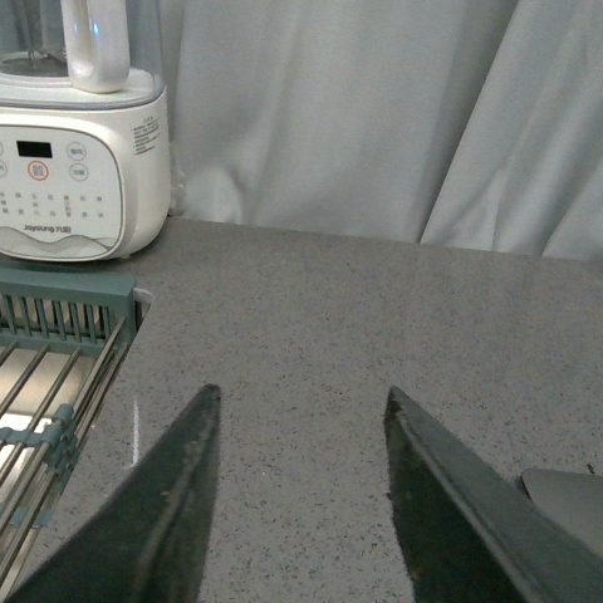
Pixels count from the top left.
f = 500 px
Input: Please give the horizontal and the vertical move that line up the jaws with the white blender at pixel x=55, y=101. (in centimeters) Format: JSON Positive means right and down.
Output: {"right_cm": -18, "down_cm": -1}
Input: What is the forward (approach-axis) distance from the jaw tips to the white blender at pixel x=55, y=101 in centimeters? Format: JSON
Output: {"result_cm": 39}
